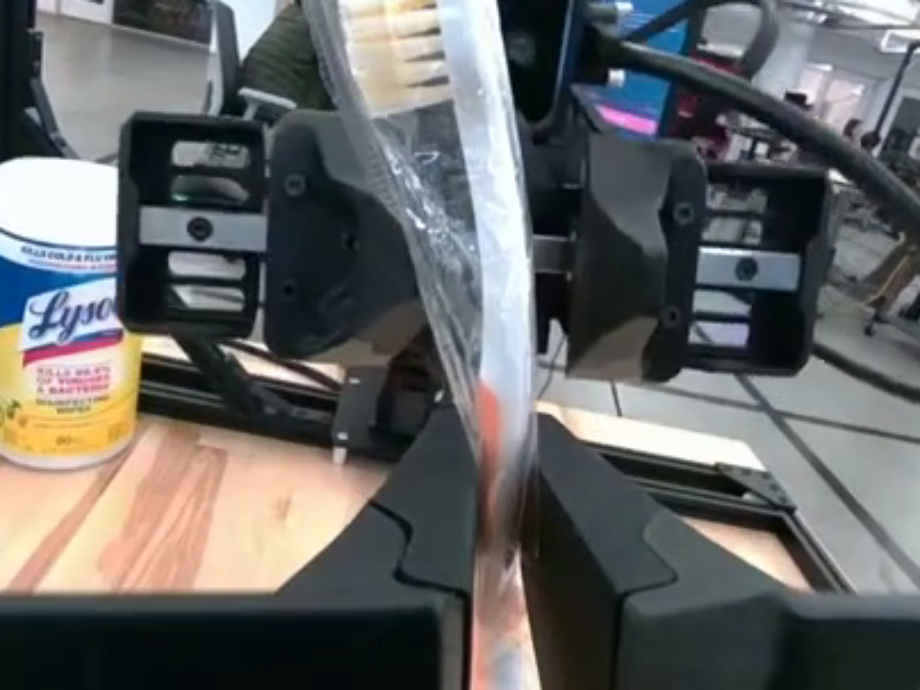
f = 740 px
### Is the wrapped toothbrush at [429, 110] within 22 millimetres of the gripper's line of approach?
No

